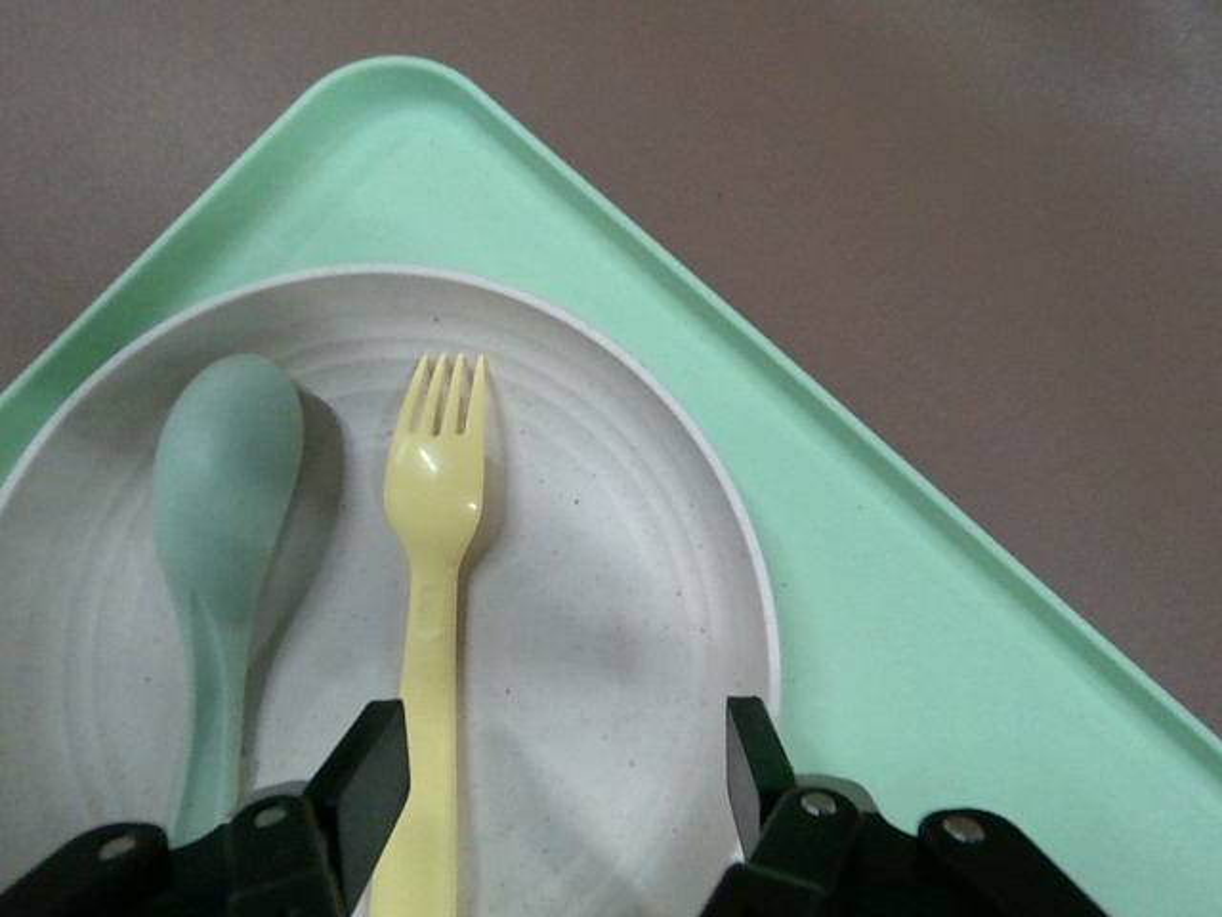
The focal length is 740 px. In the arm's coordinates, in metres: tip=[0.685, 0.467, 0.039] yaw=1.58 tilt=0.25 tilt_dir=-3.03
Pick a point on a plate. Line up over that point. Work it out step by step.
Plate: at (617, 619)
Going straight down, the gripper lands at: (577, 702)
Gap right in the picture ≈ 0.011 m
Gap up in the picture ≈ 0.022 m
Picture right, in the arm's axes = (cos(yaw), sin(yaw)) = (cos(1.58), sin(1.58)) = (-0.009, 1.000)
Picture up, in the arm's axes = (-sin(yaw), cos(yaw)) = (-1.000, -0.009)
Move = gap right · picture right + gap up · picture up = 0.011 · (-0.009, 1.000) + 0.022 · (-1.000, -0.009) = (-0.022, 0.011) m
New position = tip + move = (0.685, 0.467) + (-0.022, 0.011) = (0.663, 0.478) m
Length of the move = √((-0.022)² + 0.011²) = 0.025 m
Lined up before the move (within 0.02 m)? 0.025 ≥ 0.02, so no
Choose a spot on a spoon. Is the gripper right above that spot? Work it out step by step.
Spoon: at (226, 463)
Going straight down, the gripper lands at: (577, 702)
Gap right in the picture ≈ -0.076 m
Gap up in the picture ≈ 0.061 m
Picture right, in the arm's axes = (cos(yaw), sin(yaw)) = (cos(1.58), sin(1.58)) = (-0.009, 1.000)
Picture up, in the arm's axes = (-sin(yaw), cos(yaw)) = (-1.000, -0.009)
Move = gap right · picture right + gap up · picture up = -0.076 · (-0.009, 1.000) + 0.061 · (-1.000, -0.009) = (-0.060, -0.077) m
New position = tip + move = (0.685, 0.467) + (-0.060, -0.077) = (0.625, 0.390) m
Length of the move = √((-0.060)² + (-0.077)²) = 0.098 m
Lined up (within 0.02 m)? 0.098 ≥ 0.02, so no
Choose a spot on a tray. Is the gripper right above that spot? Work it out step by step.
Tray: at (944, 682)
Going straight down, the gripper lands at: (577, 702)
Gap right in the picture ≈ 0.098 m
Gap up in the picture ≈ 0.004 m
Picture right, in the arm's axes = (cos(yaw), sin(yaw)) = (cos(1.58), sin(1.58)) = (-0.009, 1.000)
Picture up, in the arm's axes = (-sin(yaw), cos(yaw)) = (-1.000, -0.009)
Move = gap right · picture right + gap up · picture up = 0.098 · (-0.009, 1.000) + 0.004 · (-1.000, -0.009) = (-0.005, 0.098) m
New position = tip + move = (0.685, 0.467) + (-0.005, 0.098) = (0.680, 0.565) m
Length of the move = √((-0.005)² + 0.098²) = 0.098 m
Lined up (within 0.02 m)? 0.098 ≥ 0.02, so no
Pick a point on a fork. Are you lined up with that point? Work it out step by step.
Fork: at (434, 463)
Going straight down, the gripper lands at: (577, 702)
Gap right in the picture ≈ -0.033 m
Gap up in the picture ≈ 0.062 m
Picture right, in the arm's axes = (cos(yaw), sin(yaw)) = (cos(1.58), sin(1.58)) = (-0.009, 1.000)
Picture up, in the arm's axes = (-sin(yaw), cos(yaw)) = (-1.000, -0.009)
Move = gap right · picture right + gap up · picture up = -0.033 · (-0.009, 1.000) + 0.062 · (-1.000, -0.009) = (-0.062, -0.034) m
New position = tip + move = (0.685, 0.467) + (-0.062, -0.034) = (0.623, 0.433) m
Length of the move = √((-0.062)² + (-0.034)²) = 0.071 m
Lined up (within 0.02 m)? 0.071 ≥ 0.02, so no
